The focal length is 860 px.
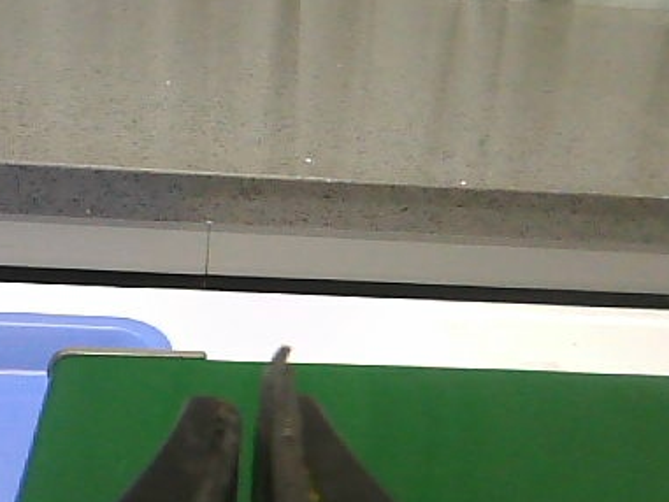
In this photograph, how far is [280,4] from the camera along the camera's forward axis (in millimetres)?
1038

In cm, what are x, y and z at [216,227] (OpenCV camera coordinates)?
(-8.5, -1.7, 61.4)

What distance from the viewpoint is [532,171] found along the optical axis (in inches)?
25.55

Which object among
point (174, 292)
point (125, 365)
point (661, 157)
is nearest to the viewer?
point (125, 365)

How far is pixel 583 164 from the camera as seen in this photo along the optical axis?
26.46 inches

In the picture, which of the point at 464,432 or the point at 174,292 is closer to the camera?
the point at 464,432

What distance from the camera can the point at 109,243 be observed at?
61.4 cm

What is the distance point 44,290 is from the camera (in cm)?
60.9

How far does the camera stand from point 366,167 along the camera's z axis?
0.627 m

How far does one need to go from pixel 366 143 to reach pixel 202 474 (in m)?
0.589

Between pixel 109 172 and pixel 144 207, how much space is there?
3.6cm

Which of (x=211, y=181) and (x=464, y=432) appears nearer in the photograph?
(x=464, y=432)

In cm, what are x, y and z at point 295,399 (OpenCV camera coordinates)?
(-0.5, 1.9, 11.2)

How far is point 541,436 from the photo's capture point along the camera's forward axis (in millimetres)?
421

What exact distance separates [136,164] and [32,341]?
147 millimetres

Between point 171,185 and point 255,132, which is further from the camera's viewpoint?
point 255,132

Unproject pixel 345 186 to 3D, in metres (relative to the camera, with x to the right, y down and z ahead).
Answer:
(0.007, -0.045, 0.604)

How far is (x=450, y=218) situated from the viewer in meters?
0.624

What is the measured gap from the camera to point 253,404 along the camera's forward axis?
0.421 metres

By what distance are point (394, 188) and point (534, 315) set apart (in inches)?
5.76

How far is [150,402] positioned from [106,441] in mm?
32

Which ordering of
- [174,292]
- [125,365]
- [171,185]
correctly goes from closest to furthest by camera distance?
[125,365] < [171,185] < [174,292]

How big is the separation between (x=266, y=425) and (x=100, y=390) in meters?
0.322
